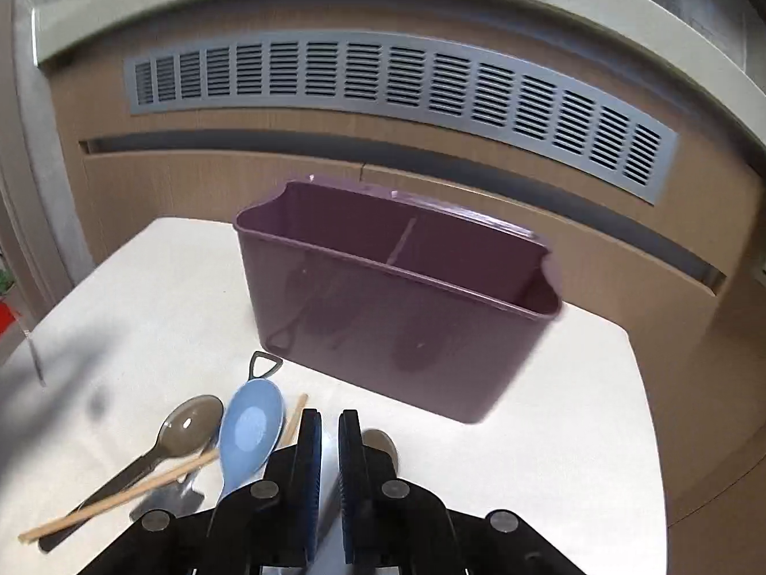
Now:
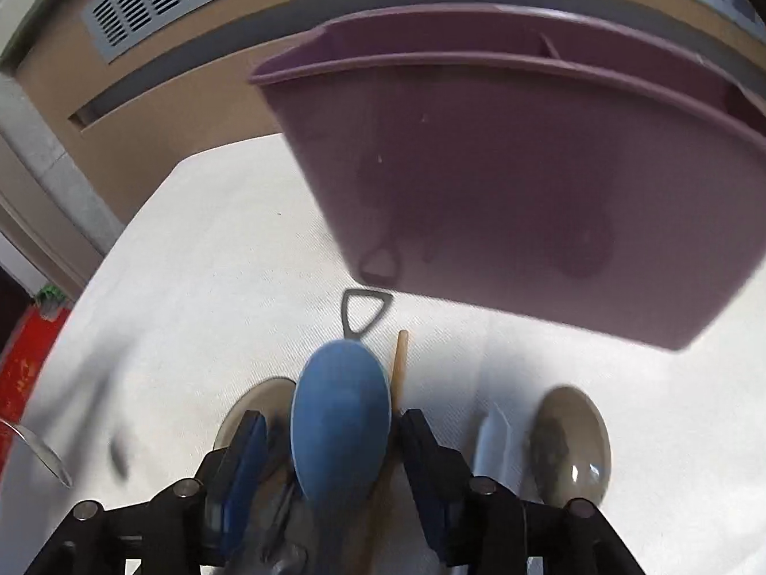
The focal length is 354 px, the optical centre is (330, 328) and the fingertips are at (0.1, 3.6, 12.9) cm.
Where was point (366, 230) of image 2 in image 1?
[277, 320]
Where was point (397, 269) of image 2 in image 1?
[289, 345]
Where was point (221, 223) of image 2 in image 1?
[183, 284]
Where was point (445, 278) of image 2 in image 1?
[319, 356]
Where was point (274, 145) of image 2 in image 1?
[233, 235]
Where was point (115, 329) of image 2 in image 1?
[93, 338]
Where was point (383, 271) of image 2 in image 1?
[281, 344]
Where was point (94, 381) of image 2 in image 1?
[76, 362]
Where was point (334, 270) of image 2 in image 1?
[251, 338]
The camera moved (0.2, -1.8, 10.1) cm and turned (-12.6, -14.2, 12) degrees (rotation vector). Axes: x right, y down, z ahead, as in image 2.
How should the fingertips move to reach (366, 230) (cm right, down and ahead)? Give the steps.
Match in image 1: (277, 320)
Lens distortion: too large to triangulate
Estimated depth: about 13.6 cm
Right of the camera = (x - centre x) * depth / focal length = (366 - 330) * 13.6 / 354 = 1.4 cm
Down from the camera = (y - centre y) * depth / focal length = (230 - 328) * 13.6 / 354 = -3.8 cm
From the fingertips = (right, down, depth) - fingertips = (1.4, -3.8, 13.6) - (0.1, 3.6, 12.9) = (1.3, -7.4, 0.7) cm
Between the fingers? no
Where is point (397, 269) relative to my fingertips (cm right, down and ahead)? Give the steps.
Match in image 1: (289, 345)
Lens distortion: small
Without the rotation = (289, 345) rotated by (12.6, 14.2, -12) degrees = (373, 266)
Parallax in x = 373 - 397 = -24 px
Pixels from centre = 373 - 330 = 43 px
Depth = (focal length * move right - pixels from centre * move ahead) / parallax = (354 * 0.2 - 43 * 10.1) / (-24) = (70.8 - 434.3) / (-24) = -363.5 / (-24) = 15.1 cm
Right of the camera = (x - centre x) * depth / focal length = (397 - 330) * 15.1 / 354 = 2.9 cm
Down from the camera = (y - centre y) * depth / focal length = (269 - 328) * 15.1 / 354 = -2.5 cm
From the fingertips = (right, down, depth) - fingertips = (2.9, -2.5, 15.1) - (0.1, 3.6, 12.9) = (2.8, -6.1, 2.2) cm
Between the fingers? no
